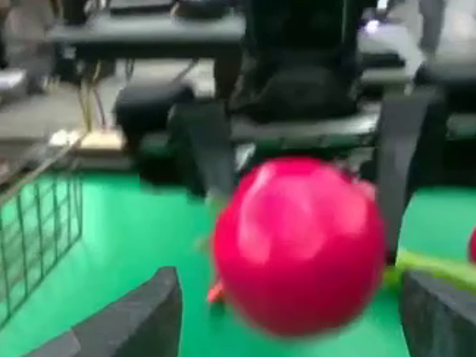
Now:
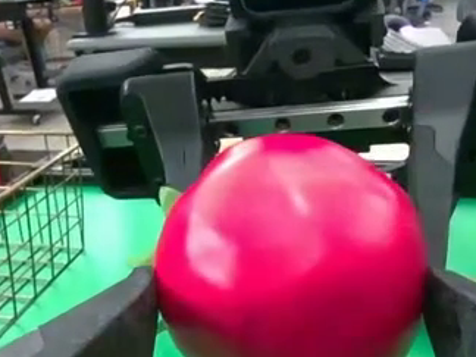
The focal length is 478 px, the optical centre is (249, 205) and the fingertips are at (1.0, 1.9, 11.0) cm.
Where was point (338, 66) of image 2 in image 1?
[326, 100]
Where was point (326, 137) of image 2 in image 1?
[319, 155]
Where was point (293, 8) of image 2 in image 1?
[293, 50]
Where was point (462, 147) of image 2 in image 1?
[412, 165]
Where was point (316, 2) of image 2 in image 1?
[311, 46]
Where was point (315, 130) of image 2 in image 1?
[309, 146]
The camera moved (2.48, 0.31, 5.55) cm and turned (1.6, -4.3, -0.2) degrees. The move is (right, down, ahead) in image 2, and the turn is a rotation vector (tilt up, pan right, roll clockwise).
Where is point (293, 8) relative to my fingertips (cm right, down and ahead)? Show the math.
Same point in image 1: (293, 50)
Lens distortion: small
With the camera's turn undone = (293, 50) rotated by (-1.6, 4.3, 0.2) degrees = (329, 63)
Parallax in y = 63 - 8 = 55 px
Pixels from centre = 63 - 205 = -142 px
Depth = (focal length * move down - pixels from centre * move ahead) / parallax = (478 * 0.31 - (-142) * 5.55) / 55 = (148.18 - (-788.1)) / 55 = 936.28 / 55 = 17.0 cm
Right of the camera = (x - centre x) * depth / focal length = (293 - 249) * 17.0 / 478 = 1.6 cm
Down from the camera = (y - centre y) * depth / focal length = (8 - 205) * 17.0 / 478 = -7.0 cm
From the fingertips = (right, down, depth) - fingertips = (1.6, -7.0, 17.0) - (1.0, 1.9, 11.0) = (0.6, -8.9, 6.0) cm
Between the fingers? no
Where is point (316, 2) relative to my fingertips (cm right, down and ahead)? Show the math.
Same point in image 1: (311, 46)
Lens distortion: small
With the camera's turn undone = (311, 46) rotated by (-1.6, 4.3, 0.2) degrees = (348, 59)
Parallax in y = 59 - 2 = 57 px
Pixels from centre = 59 - 205 = -146 px
Depth = (focal length * move down - pixels from centre * move ahead) / parallax = (478 * 0.31 - (-146) * 5.55) / 57 = (148.18 - (-810.3)) / 57 = 958.48 / 57 = 16.8 cm
Right of the camera = (x - centre x) * depth / focal length = (316 - 249) * 16.8 / 478 = 2.4 cm
Down from the camera = (y - centre y) * depth / focal length = (2 - 205) * 16.8 / 478 = -7.1 cm
From the fingertips = (right, down, depth) - fingertips = (2.4, -7.1, 16.8) - (1.0, 1.9, 11.0) = (1.4, -9.0, 5.8) cm
Between the fingers? no
